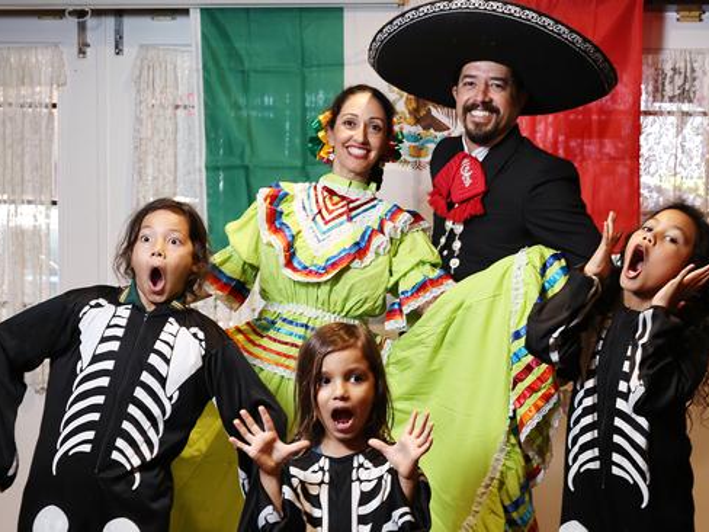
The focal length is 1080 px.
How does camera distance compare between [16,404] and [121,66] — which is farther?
[121,66]

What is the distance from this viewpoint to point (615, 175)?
3592mm

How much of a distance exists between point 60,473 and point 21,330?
35cm

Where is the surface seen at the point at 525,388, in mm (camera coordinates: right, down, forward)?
(392, 282, 2478)

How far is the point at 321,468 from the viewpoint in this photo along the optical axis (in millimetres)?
2068

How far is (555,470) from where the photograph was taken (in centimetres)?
384

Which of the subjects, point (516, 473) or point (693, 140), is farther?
point (693, 140)

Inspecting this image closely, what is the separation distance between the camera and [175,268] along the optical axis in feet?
7.83

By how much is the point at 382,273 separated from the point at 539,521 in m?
1.63

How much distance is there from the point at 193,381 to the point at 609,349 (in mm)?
896

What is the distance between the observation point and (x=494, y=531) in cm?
249

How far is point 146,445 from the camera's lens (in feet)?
7.62

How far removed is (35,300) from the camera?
4.00m

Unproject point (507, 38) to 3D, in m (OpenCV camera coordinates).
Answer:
(0.36, -0.54, 2.56)

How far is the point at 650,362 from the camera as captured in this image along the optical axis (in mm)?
2160

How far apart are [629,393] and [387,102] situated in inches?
38.1

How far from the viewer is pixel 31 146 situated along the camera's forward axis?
13.0 ft

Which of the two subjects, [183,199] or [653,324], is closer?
[653,324]

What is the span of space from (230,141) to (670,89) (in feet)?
5.00

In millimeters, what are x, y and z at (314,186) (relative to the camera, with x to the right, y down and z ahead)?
(-101, -201, 2757)

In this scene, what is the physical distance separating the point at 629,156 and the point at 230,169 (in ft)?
4.46
